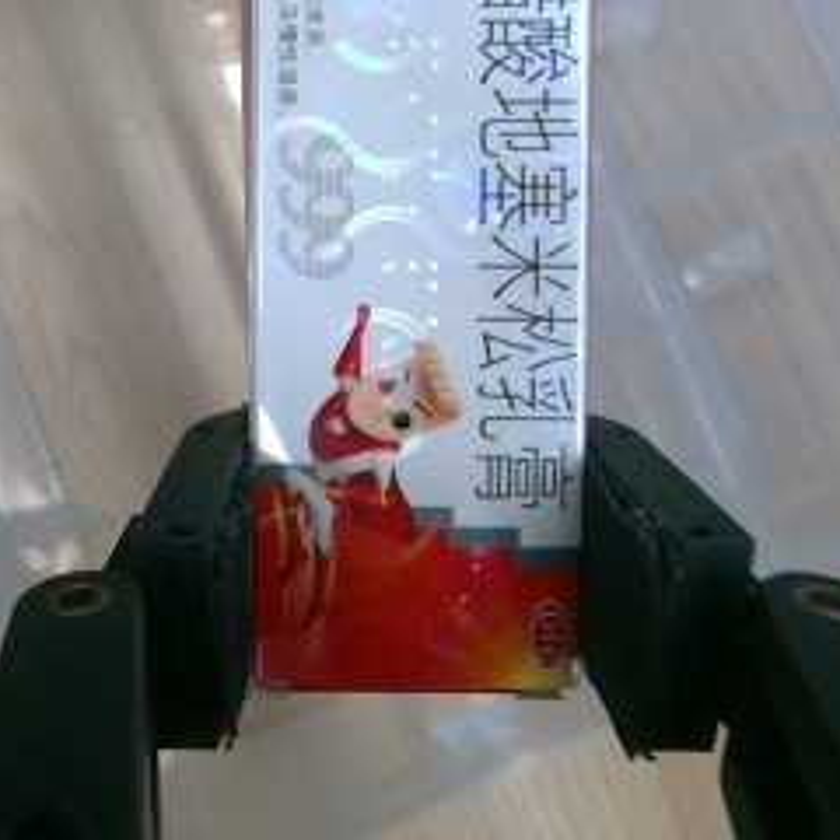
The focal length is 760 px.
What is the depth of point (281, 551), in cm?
9.1
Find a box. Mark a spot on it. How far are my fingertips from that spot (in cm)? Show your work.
Where the fingertips would meet: at (398, 463), depth ≈ 11.2 cm
Box: at (418, 106), depth ≈ 9.0 cm
Ahead = object depth - fingertip depth = 9.0 - 11.2 = -2.2 cm
Right of the fingertips ≈ 0.1 cm
Down from the fingertips ≈ -4.3 cm
Total distance = √(ahead² + right² + down²) = √((-2.2)² + 0.1² + (-4.3)²) = 4.8 cm
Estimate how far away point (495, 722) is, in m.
0.284
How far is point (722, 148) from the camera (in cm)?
32.8
